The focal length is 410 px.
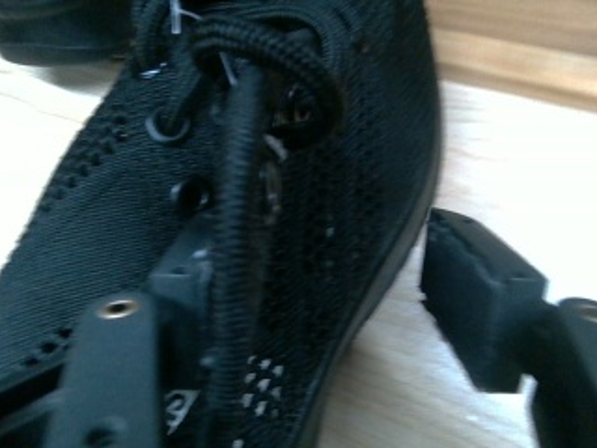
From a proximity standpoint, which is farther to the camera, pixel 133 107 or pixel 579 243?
pixel 579 243

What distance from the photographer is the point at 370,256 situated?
0.321 ft

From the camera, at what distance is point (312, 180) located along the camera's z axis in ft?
0.30

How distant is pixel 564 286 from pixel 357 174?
9.2 centimetres

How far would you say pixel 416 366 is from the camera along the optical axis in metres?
0.13

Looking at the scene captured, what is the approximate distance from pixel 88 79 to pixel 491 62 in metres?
0.20

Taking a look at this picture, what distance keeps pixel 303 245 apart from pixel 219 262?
2.6 cm

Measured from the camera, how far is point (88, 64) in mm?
222

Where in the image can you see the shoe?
[277, 176]

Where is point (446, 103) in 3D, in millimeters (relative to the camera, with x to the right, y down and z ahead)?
(65, -52, 176)

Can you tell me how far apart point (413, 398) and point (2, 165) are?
0.21m

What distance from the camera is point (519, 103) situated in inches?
6.76

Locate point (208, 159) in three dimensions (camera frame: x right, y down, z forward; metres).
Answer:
(-0.020, -0.014, 0.089)

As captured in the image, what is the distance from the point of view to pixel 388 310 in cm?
14.2

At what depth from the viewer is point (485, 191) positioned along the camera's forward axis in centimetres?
15.6

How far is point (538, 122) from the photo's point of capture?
16.6 centimetres

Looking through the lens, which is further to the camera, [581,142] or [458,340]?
[581,142]

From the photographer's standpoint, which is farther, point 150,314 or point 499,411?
point 499,411
